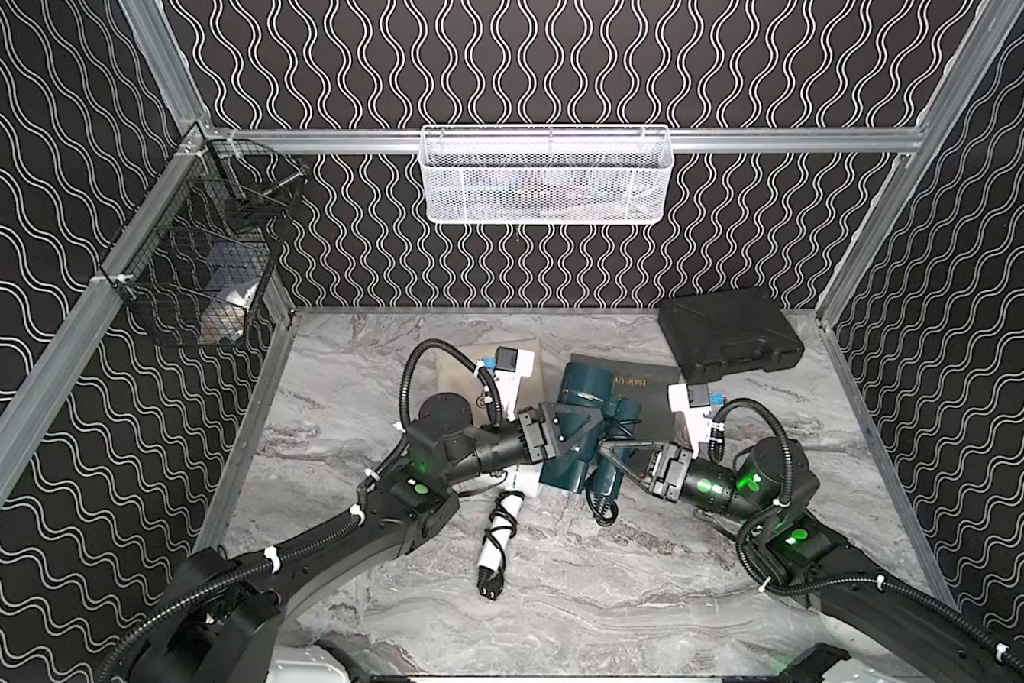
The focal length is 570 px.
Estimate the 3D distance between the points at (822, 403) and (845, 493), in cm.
19.0
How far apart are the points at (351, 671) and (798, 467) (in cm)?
54.5
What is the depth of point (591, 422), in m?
0.682
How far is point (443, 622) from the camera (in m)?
0.837
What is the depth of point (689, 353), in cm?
108.9
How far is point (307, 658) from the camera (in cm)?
60.6
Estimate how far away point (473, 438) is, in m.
0.602
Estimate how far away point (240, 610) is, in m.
0.426
